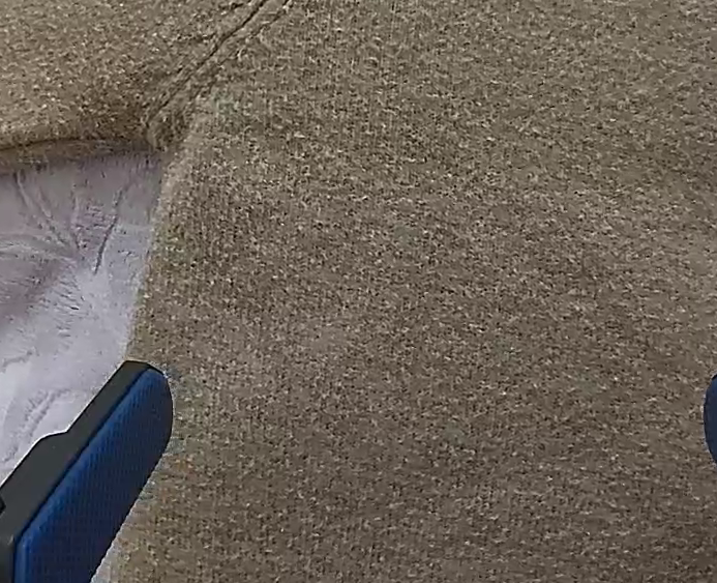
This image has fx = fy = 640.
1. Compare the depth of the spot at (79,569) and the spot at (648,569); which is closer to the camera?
spot at (79,569)
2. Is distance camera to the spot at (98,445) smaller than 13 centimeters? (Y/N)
Y
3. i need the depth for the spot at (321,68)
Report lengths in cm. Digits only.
15.3
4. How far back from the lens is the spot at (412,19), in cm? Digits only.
14.8
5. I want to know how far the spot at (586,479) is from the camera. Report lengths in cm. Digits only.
14.0
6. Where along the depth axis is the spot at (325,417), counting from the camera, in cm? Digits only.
15.1
